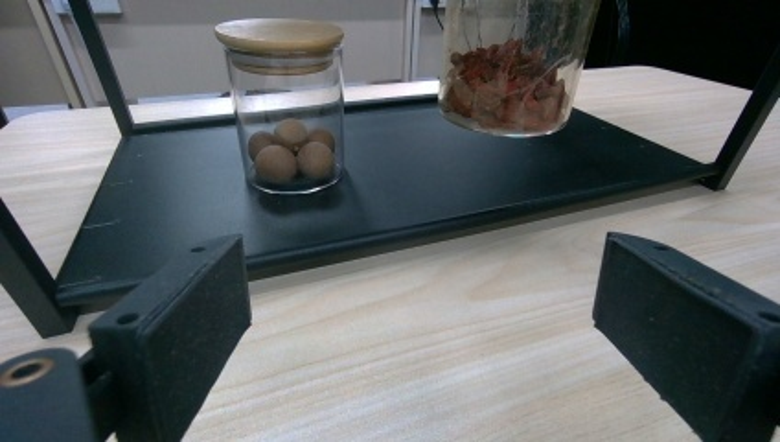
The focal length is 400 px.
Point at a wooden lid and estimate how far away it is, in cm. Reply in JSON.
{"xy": [280, 37], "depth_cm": 19.7}
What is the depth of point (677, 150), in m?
0.33
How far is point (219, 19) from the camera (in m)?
1.38
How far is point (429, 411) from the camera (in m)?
0.14
